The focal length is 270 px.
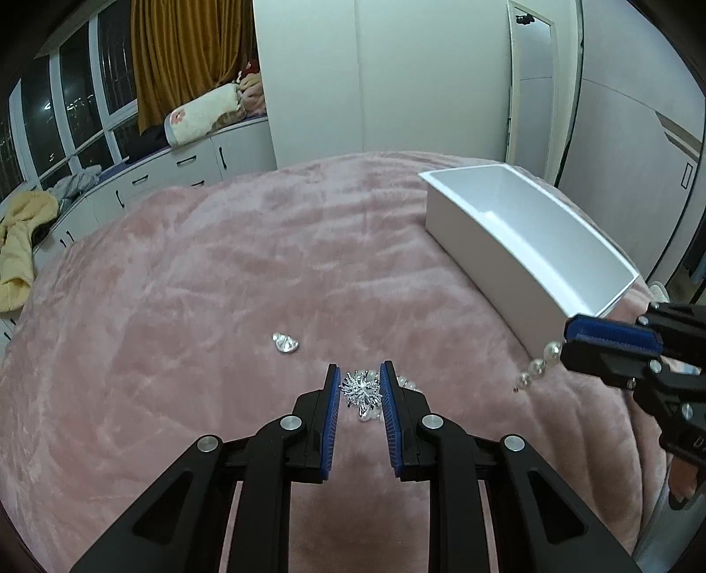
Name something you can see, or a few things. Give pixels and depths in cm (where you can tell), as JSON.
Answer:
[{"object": "white wardrobe", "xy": [397, 74], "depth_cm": 87.2}, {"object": "spiky silver brooch", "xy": [361, 392], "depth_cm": 25.4}, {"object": "pink bedspread", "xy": [220, 287], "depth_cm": 34.0}, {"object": "white box", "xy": [485, 260], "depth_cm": 29.1}, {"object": "silver charm", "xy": [286, 344], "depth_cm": 28.3}, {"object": "short pearl strand", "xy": [535, 366]}]

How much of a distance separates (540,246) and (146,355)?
22.97 inches

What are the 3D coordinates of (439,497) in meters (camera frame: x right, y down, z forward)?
(0.020, 0.047, 0.051)

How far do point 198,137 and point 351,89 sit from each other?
0.848 m

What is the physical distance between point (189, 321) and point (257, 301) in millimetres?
95

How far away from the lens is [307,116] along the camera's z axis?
908mm

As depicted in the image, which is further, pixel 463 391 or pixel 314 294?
pixel 314 294

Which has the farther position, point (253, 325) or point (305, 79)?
point (305, 79)

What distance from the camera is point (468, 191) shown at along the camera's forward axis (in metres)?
0.390

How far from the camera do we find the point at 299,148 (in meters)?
1.013

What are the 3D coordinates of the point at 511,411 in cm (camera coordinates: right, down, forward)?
(15.5, 10.7, 22.3)

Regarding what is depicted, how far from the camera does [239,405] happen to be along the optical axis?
239mm

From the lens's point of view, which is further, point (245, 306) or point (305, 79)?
point (305, 79)

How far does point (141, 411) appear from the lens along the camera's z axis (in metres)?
0.210

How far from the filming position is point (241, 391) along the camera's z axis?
0.816ft

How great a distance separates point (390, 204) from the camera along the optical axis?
0.445 metres

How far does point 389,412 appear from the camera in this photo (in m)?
0.089

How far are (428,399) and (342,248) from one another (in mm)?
241
